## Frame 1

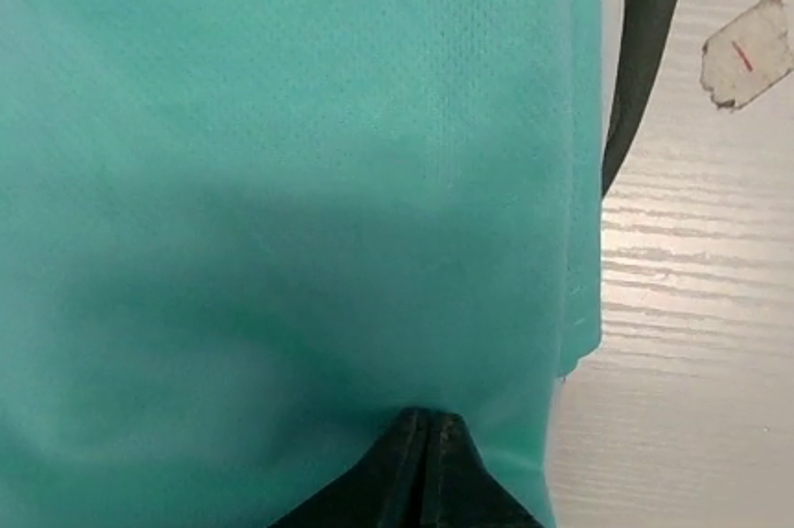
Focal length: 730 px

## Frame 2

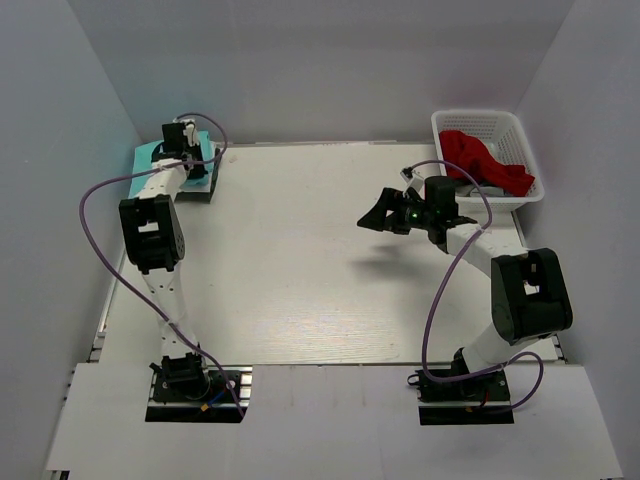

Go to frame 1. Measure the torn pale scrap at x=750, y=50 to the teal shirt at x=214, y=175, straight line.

143 mm

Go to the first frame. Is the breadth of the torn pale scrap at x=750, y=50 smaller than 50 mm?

yes

